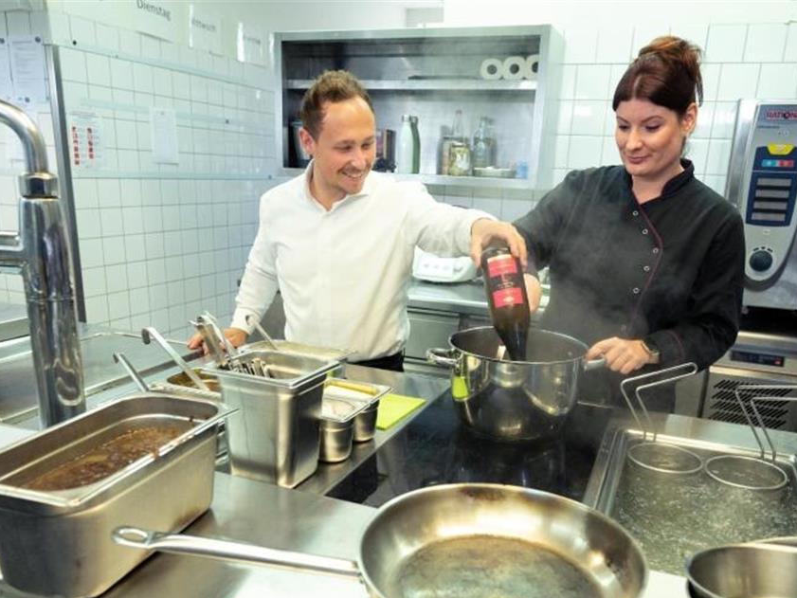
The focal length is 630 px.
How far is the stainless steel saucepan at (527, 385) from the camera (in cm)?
120.1
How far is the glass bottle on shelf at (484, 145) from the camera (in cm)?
334.4
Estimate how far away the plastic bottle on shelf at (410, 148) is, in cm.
342.4
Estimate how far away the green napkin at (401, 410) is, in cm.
142.6
